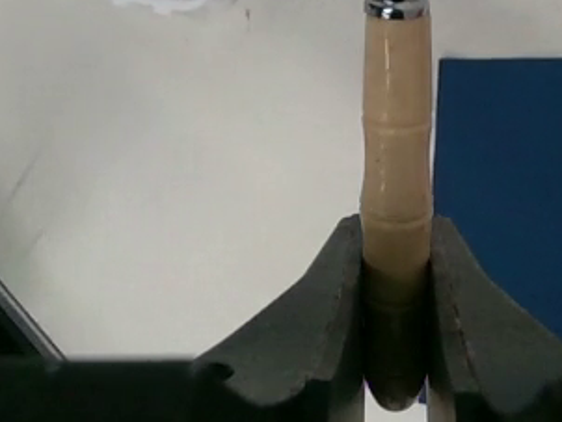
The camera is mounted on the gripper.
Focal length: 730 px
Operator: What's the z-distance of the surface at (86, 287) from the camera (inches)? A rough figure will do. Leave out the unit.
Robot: 21
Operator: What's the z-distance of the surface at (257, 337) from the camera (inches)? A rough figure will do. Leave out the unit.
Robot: 4
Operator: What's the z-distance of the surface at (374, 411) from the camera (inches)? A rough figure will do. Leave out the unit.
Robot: 17
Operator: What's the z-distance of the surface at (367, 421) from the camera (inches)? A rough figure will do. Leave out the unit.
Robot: 17
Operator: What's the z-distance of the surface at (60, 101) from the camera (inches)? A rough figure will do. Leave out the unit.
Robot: 22
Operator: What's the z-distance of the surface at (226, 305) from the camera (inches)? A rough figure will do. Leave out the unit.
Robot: 19
